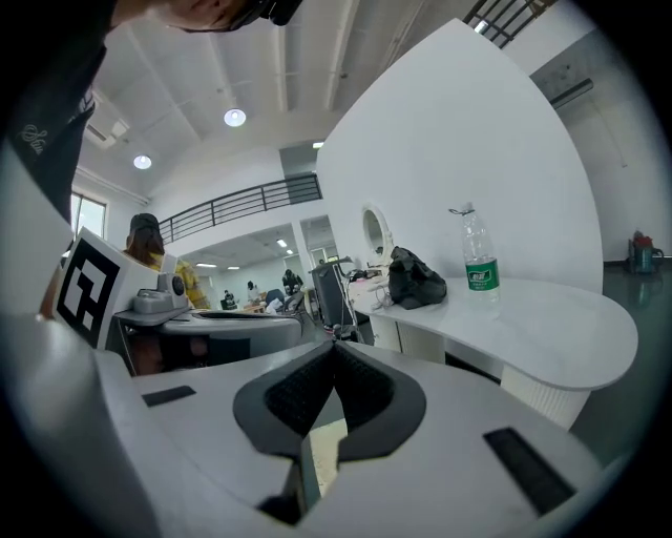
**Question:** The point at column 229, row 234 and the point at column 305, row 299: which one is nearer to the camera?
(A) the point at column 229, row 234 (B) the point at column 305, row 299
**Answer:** B

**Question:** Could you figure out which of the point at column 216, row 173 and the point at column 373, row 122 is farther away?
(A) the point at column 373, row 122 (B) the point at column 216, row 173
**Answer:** B

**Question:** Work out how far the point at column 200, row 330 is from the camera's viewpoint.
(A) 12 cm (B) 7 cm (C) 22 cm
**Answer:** B

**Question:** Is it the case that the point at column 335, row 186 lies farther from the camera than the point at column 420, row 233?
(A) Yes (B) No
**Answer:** A

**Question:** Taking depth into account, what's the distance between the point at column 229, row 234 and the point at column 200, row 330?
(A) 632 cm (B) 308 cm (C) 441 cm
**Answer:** C

